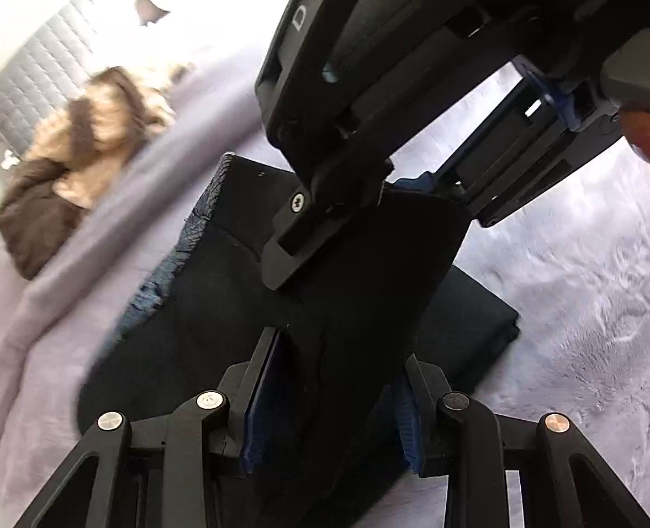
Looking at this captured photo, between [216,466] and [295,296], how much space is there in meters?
0.062

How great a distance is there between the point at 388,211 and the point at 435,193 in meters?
0.033

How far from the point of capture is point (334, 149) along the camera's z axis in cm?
7.3

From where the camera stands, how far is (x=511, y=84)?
287 millimetres

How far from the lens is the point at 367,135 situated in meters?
0.067

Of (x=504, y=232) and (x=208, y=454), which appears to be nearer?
(x=208, y=454)

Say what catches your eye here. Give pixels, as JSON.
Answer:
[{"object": "lilac bed cover", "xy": [637, 286]}]

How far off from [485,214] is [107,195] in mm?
493

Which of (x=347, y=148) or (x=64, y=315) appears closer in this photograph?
(x=347, y=148)

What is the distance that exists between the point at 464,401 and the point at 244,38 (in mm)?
694

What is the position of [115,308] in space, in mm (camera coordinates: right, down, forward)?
(-246, 55, 345)

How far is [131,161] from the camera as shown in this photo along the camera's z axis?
0.438 metres

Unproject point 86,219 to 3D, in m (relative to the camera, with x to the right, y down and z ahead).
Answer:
(-0.351, -0.061, 0.410)

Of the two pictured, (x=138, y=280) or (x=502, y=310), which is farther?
(x=138, y=280)

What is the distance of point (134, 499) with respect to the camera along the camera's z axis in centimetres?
5.6

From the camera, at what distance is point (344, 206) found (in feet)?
0.291

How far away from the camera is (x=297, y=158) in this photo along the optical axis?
0.242ft

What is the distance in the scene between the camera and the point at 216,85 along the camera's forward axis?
0.474 metres
